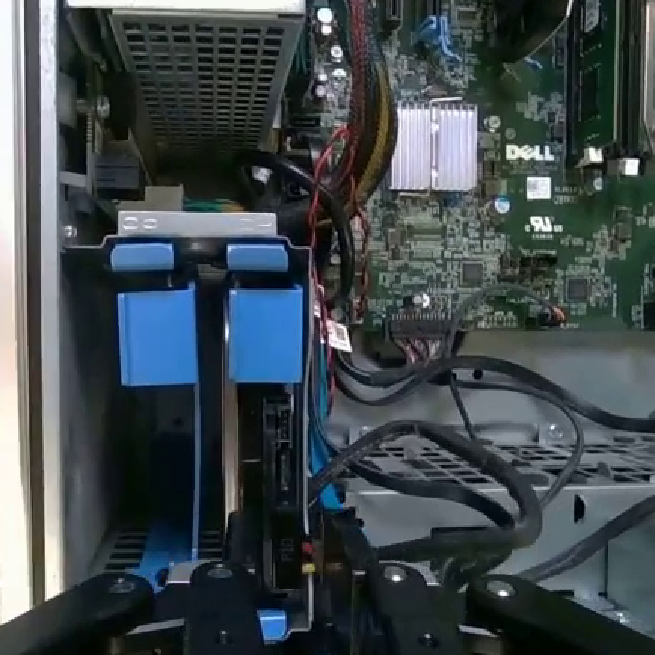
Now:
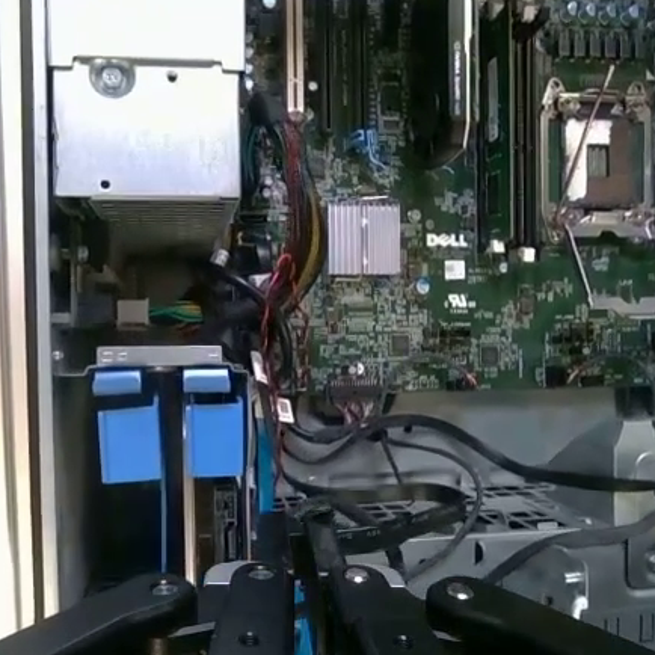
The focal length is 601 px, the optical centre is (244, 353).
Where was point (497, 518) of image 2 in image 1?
[597, 471]
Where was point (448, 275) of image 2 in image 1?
[531, 194]
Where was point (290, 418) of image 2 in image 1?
[347, 347]
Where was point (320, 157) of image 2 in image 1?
[383, 53]
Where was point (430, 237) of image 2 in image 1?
[510, 149]
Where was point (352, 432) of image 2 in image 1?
[416, 372]
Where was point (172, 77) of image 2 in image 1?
out of view
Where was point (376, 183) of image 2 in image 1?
[448, 84]
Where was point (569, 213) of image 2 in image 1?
out of view
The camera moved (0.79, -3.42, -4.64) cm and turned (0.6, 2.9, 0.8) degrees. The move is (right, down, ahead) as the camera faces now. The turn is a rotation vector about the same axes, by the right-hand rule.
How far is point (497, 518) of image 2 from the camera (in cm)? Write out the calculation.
Same point in image 1: (597, 471)
Lens distortion: small
Without the rotation = (597, 471) rotated by (-0.6, -2.9, -0.8) degrees = (559, 470)
Parallax in x = 559 − 497 = 62 px
Pixels from centre = 559 − 244 = 315 px
Depth = (focal length × move right − pixels from centre × move ahead) / parallax = (601 × 0.79 − 315 × (-4.64)) / 62 = (474.79 − (-1461.6)) / 62 = 1936.39 / 62 = 31.2 cm
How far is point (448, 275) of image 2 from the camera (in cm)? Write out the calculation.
Same point in image 1: (531, 194)
Lens distortion: small
Without the rotation = (531, 194) rotated by (-0.6, -2.9, -0.8) degrees = (492, 200)
Parallax in y = 200 − 275 = -75 px
Pixels from centre = 200 − 353 = -153 px
Depth = (focal length × move down − pixels from centre × move ahead) / parallax = (601 × (-3.42) − (-153) × (-4.64)) / (-75) = (-2055.42 − 709.92) / (-75) = -2765.34 / (-75) = 36.9 cm
